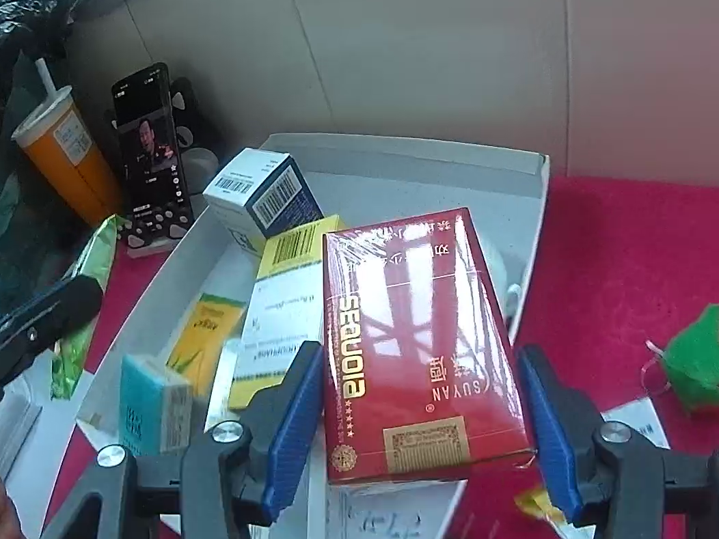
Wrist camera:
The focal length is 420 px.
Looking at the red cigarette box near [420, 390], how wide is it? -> Around 49mm
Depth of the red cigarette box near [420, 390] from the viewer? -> Around 101mm
